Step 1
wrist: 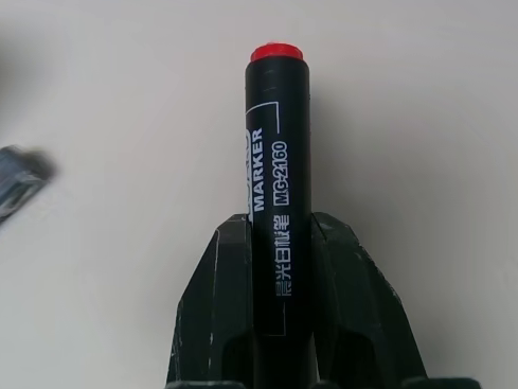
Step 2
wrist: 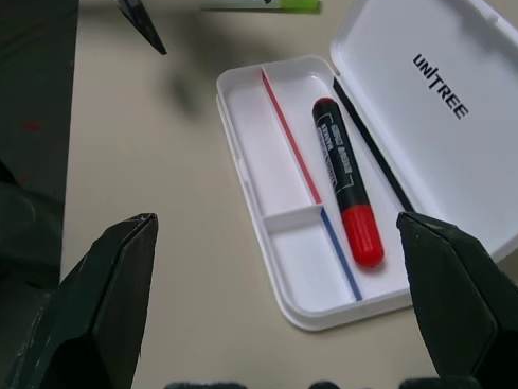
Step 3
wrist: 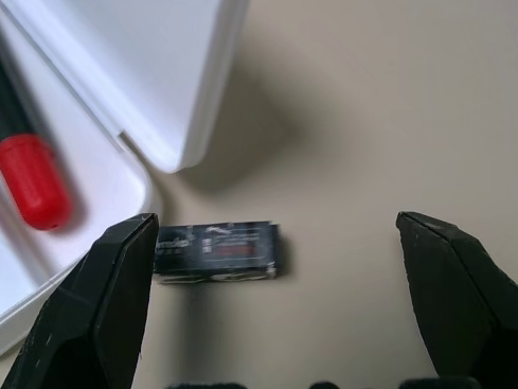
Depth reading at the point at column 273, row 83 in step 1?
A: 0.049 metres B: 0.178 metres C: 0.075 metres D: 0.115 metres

D

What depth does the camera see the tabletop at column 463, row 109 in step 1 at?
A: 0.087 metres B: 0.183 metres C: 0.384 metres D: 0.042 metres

B

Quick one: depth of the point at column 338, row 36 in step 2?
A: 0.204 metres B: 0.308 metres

B

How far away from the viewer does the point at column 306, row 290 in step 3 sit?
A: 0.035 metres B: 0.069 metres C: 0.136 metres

C

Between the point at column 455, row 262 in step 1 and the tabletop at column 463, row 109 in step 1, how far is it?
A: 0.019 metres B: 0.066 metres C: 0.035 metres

B

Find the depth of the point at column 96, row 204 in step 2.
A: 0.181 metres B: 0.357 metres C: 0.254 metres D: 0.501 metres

C

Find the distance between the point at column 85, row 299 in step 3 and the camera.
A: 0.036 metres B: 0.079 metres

B

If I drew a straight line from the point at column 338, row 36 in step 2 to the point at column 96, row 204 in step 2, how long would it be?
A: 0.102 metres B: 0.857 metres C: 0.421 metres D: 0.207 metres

D

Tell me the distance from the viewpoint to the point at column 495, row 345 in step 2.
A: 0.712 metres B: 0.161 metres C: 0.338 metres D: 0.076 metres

D

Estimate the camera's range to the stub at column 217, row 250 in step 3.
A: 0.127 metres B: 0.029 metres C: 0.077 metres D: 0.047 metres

A

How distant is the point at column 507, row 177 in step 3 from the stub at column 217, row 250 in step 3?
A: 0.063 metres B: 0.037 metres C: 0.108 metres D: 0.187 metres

C

